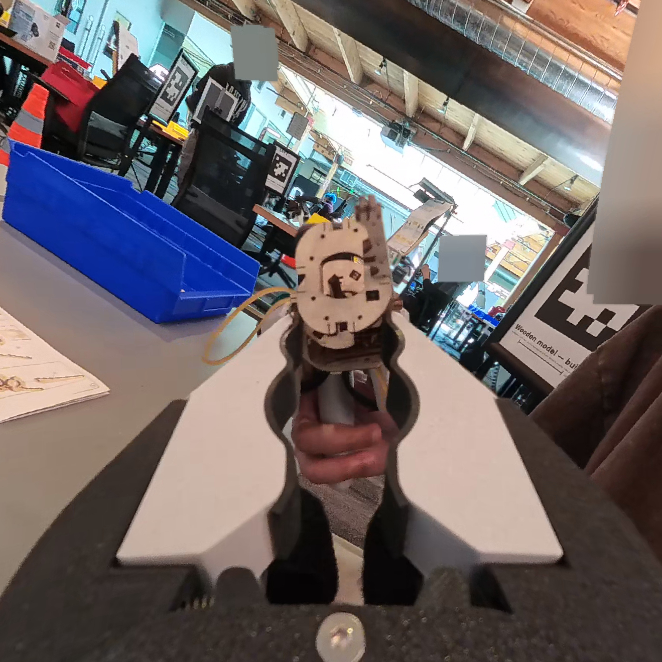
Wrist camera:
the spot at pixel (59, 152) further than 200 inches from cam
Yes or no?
no
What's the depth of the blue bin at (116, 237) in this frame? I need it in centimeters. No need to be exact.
It's roughly 52 centimeters from the lens.
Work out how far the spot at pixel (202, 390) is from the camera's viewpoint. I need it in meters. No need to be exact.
Somewhere near 0.10 meters.
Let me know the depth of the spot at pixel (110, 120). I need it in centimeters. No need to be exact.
The depth is 265 centimeters.
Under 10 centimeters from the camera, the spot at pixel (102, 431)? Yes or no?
no
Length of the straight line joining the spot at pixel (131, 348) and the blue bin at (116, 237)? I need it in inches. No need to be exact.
About 6 inches.
